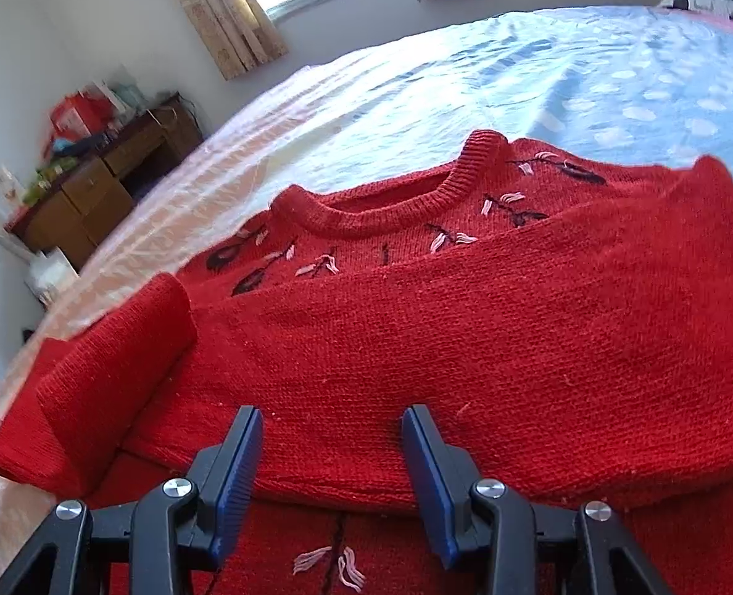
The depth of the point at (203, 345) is 18 centimeters.
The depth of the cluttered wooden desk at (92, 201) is 132 centimeters.
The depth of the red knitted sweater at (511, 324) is 13 centimeters.
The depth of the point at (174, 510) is 6 centimeters.
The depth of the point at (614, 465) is 8 centimeters.
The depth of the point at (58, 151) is 121 centimeters.
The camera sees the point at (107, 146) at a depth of 139 centimeters.
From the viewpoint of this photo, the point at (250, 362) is 16 centimeters away.
